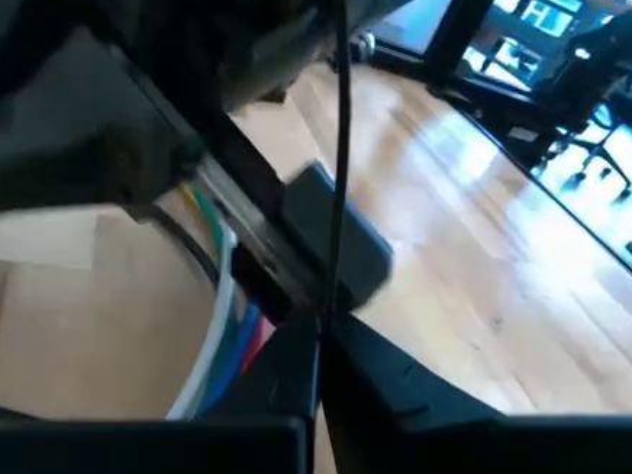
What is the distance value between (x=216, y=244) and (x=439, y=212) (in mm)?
169

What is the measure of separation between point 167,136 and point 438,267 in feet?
0.606

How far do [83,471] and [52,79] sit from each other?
90 mm

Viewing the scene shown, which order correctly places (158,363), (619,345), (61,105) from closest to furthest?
(61,105) → (158,363) → (619,345)

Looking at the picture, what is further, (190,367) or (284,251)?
(190,367)

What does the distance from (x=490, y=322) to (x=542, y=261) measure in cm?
10.4

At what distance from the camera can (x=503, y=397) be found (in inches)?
7.66

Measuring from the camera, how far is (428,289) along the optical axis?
0.771ft

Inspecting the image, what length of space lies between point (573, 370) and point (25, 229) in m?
0.246

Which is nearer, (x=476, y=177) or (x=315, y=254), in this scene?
(x=315, y=254)

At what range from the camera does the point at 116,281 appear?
6.26 inches

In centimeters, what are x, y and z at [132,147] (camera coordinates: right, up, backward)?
(-4.2, 2.0, -10.4)

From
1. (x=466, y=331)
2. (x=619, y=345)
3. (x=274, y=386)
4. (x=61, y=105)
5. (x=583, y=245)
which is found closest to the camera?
(x=274, y=386)

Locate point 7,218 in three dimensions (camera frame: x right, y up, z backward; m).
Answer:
(-0.111, 0.007, -0.161)

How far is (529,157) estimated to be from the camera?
0.707 meters

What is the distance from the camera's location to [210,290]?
0.174 metres

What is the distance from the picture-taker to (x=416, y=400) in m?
0.064

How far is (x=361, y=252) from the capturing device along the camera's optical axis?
99 millimetres

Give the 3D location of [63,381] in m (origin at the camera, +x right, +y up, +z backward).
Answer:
(-0.070, -0.040, -0.124)

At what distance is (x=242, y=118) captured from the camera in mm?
307

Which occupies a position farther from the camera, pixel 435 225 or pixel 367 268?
pixel 435 225

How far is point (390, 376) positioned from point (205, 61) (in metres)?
0.084

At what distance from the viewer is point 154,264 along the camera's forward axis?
0.173m
